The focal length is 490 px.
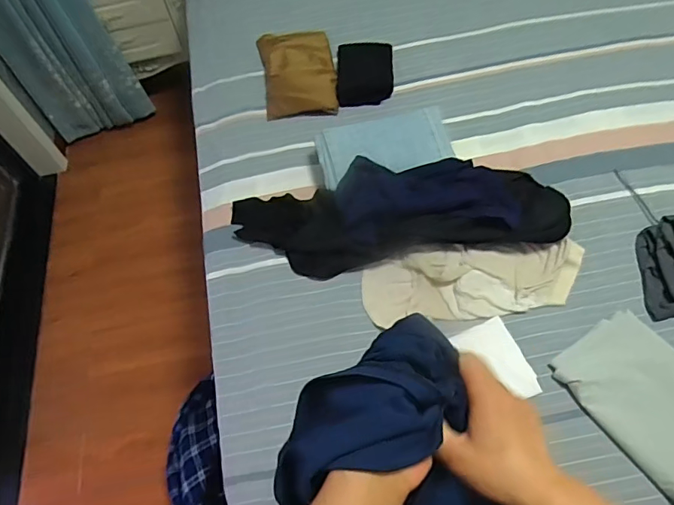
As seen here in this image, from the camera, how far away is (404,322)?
1.293 feet

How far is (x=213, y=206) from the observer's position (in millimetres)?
1088

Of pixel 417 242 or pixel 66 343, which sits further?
pixel 66 343

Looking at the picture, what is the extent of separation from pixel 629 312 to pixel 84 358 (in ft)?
4.727

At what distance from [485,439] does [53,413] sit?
1.407 metres

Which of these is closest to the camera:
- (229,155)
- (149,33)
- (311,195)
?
(311,195)

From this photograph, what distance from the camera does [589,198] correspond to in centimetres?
97.8

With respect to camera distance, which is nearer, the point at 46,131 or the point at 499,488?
the point at 499,488

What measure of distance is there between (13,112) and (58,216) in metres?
0.389

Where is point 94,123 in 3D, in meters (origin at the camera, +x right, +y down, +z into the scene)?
(-0.974, -0.518, 1.954)

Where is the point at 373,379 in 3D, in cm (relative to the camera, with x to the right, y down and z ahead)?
(2.6, 8.9, 34.3)

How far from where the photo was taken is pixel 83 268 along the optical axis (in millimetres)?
1744

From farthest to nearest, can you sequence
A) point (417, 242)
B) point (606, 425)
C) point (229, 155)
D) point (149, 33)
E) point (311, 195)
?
point (149, 33) → point (229, 155) → point (311, 195) → point (417, 242) → point (606, 425)

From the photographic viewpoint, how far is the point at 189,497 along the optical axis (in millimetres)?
1105

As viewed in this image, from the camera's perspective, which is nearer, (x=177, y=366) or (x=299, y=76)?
(x=299, y=76)

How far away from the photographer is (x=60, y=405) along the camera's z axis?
1.385 meters

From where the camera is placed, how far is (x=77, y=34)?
66.30 inches

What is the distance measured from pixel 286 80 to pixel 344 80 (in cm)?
14.4

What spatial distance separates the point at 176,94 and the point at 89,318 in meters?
0.989

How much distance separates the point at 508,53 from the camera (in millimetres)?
1285

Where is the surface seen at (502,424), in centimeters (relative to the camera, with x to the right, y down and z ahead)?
(11.8, 12.2, 34.7)

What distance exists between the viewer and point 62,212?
1853mm

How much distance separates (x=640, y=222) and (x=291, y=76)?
32.93 inches
